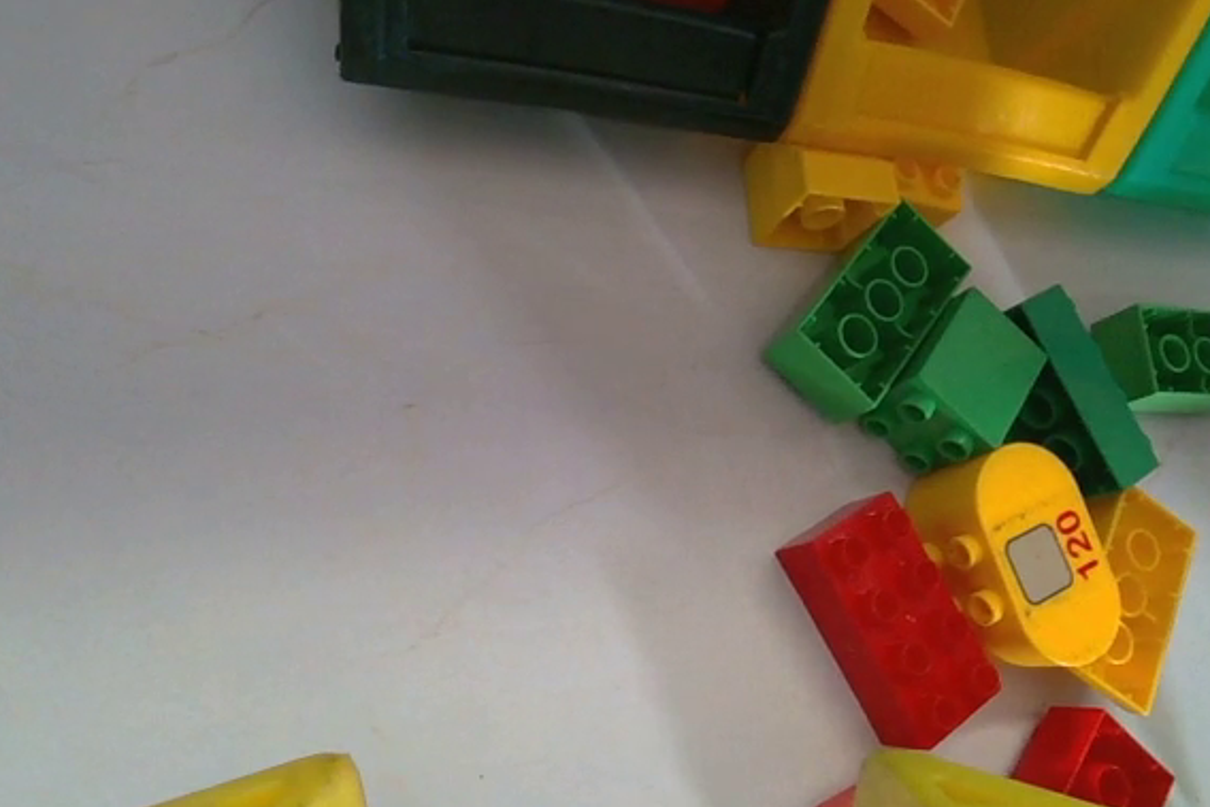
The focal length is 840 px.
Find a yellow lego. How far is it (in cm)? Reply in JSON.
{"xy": [1004, 522], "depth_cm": 22.6}
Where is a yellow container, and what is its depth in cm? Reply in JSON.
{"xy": [1055, 37], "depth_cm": 28.1}
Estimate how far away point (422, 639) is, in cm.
20.2
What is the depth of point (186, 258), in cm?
20.3
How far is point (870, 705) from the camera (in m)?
0.23
